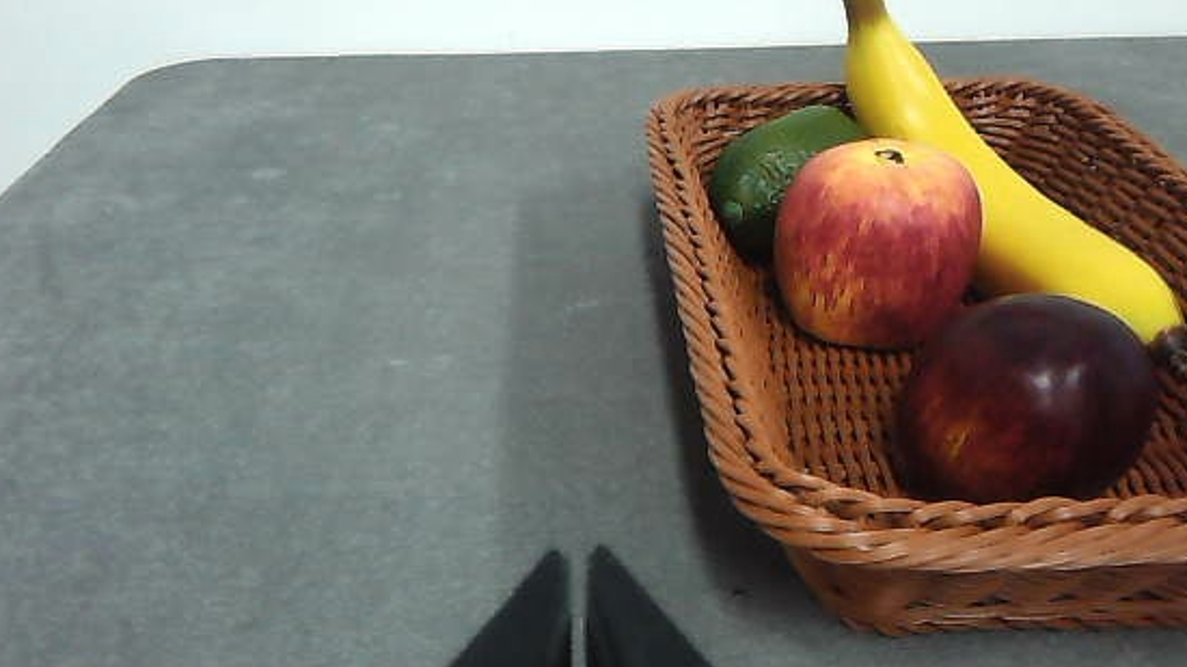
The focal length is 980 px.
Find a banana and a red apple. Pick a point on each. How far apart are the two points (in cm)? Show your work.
Banana: at (1034, 244), depth ≈ 34.4 cm
Red apple: at (877, 227), depth ≈ 31.8 cm
Difference across the image ≈ 6.3 cm
Depth difference = 34.4 - 31.8 = 2.6 cm
Distance = √(difference across the image² + depth difference²) = √(6.3² + 2.6²) = 6.8 cm
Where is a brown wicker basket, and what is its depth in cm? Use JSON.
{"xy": [1155, 551], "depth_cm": 20.5}
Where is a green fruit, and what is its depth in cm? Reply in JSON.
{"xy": [758, 167], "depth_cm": 38.5}
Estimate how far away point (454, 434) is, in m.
0.33
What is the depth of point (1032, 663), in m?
0.25
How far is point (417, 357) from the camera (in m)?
0.37
